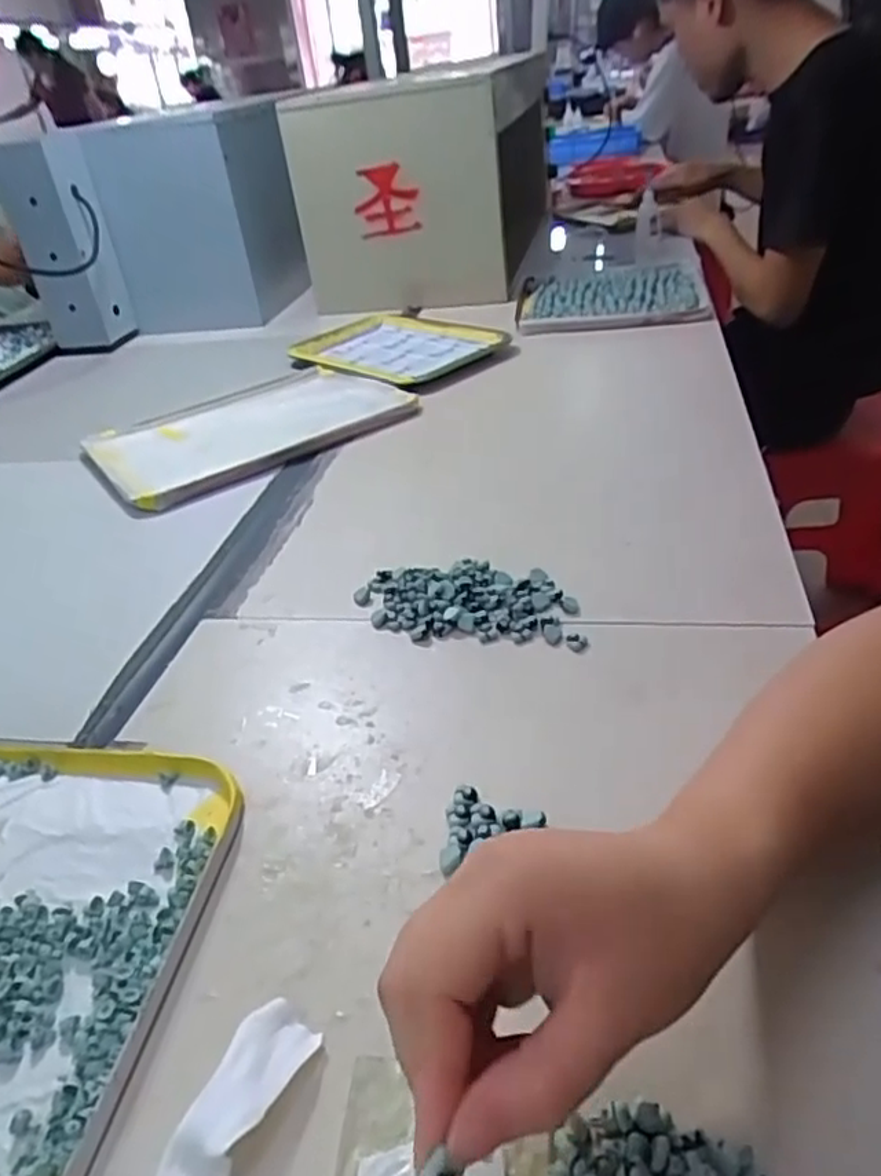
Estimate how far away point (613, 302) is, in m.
1.08
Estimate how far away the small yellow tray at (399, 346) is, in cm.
100.5
